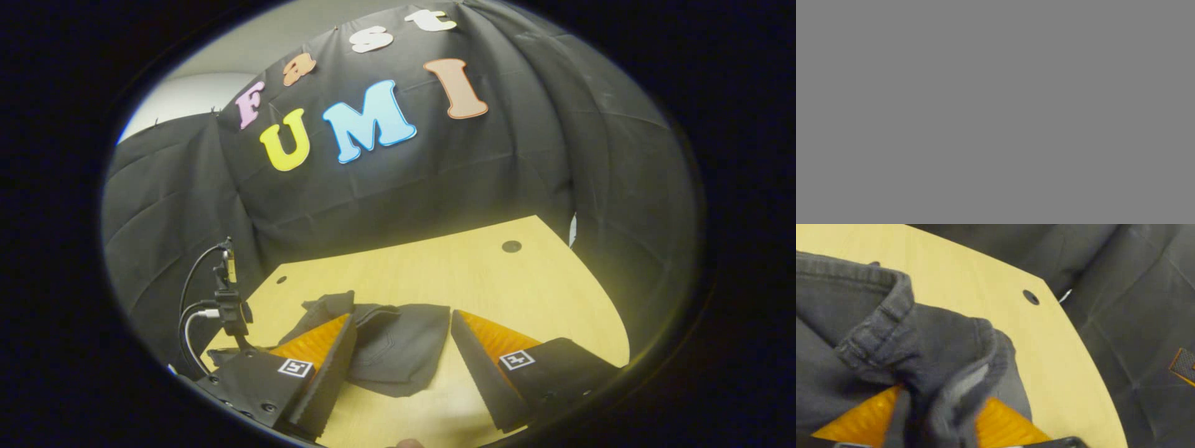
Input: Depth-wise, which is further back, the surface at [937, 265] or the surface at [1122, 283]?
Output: The surface at [1122, 283]
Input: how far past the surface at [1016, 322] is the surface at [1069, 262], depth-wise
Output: 36.6 cm
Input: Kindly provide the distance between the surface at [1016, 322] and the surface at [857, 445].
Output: 45.2 cm
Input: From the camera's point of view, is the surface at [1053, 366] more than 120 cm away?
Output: No
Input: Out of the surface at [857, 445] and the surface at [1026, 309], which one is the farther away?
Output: The surface at [1026, 309]
